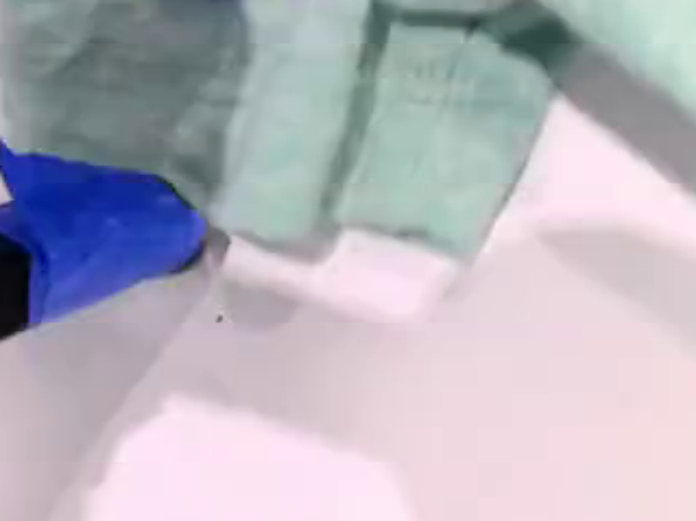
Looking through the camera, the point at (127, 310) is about 147 mm away.
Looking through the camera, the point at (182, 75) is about 125 mm away.
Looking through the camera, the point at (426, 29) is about 112 mm away.
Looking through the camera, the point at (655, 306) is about 106 mm away.
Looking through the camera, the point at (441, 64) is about 112 mm away.
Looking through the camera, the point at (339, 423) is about 126 mm away.
